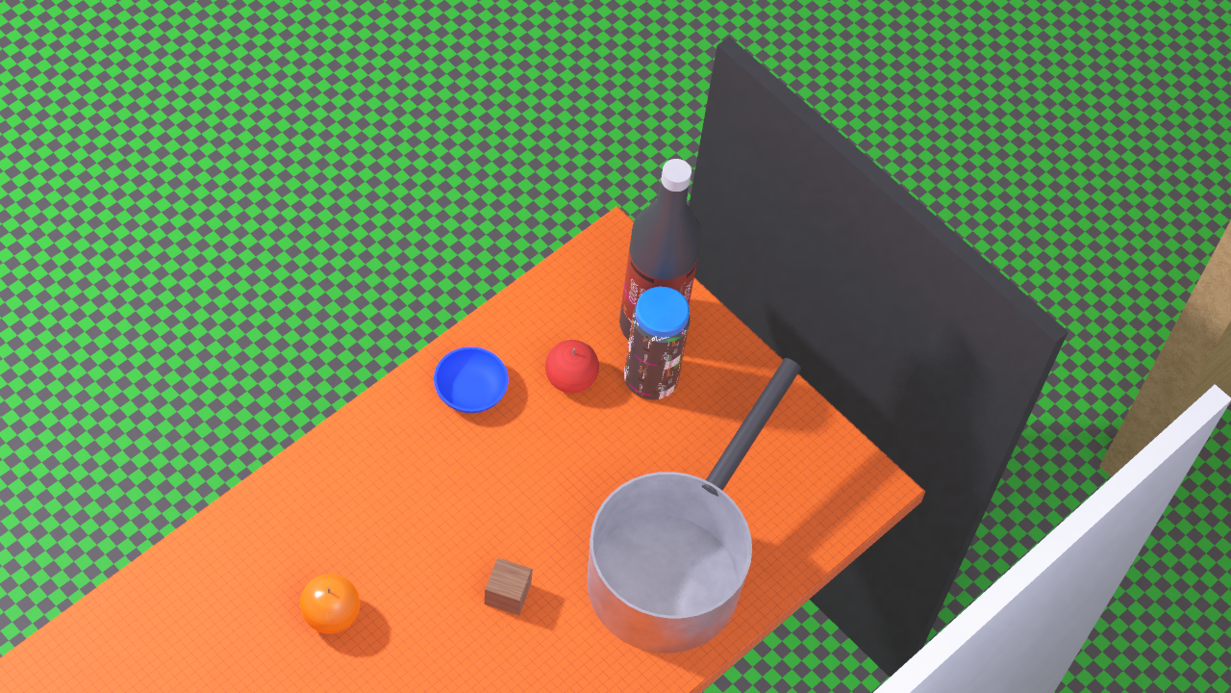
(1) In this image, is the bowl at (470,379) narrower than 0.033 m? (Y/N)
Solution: N
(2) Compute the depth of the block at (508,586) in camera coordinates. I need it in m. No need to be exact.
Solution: 2.4 m
